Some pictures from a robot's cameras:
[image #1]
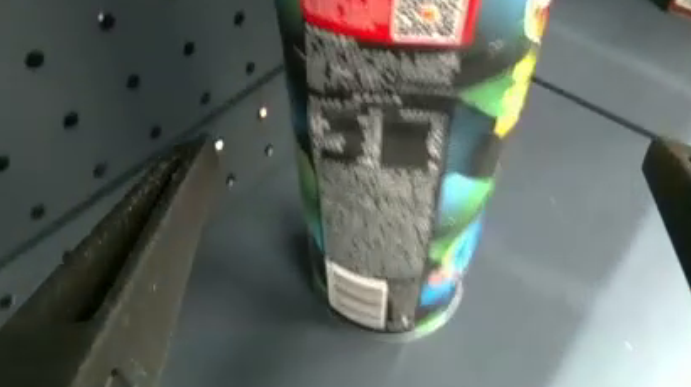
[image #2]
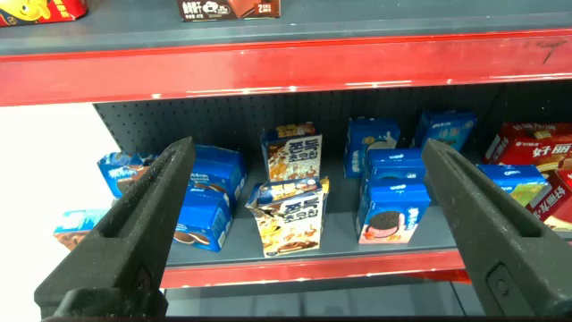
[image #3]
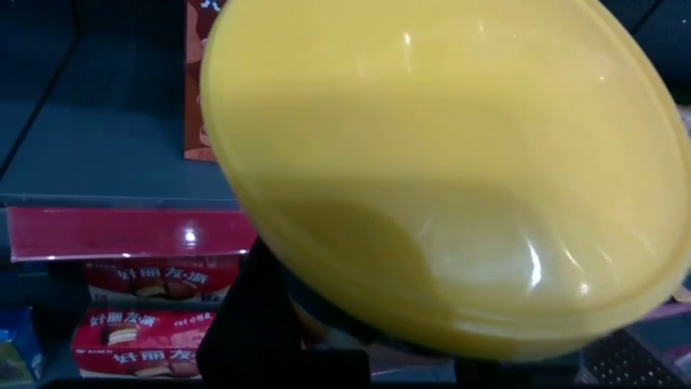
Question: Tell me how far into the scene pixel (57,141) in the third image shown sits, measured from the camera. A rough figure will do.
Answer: 307 millimetres.

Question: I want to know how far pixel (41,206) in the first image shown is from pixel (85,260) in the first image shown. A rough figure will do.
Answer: 117 millimetres.

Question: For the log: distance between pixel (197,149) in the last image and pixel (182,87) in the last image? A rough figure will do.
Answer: 131 millimetres.

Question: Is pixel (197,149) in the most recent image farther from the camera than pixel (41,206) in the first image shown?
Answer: Yes.

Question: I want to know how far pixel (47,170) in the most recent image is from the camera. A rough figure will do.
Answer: 283 millimetres.

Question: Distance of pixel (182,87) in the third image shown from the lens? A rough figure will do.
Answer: 415 millimetres.

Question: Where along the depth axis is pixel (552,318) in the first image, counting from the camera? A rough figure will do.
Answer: 212 millimetres.

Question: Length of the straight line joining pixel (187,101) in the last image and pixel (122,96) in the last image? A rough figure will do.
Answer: 132 millimetres.

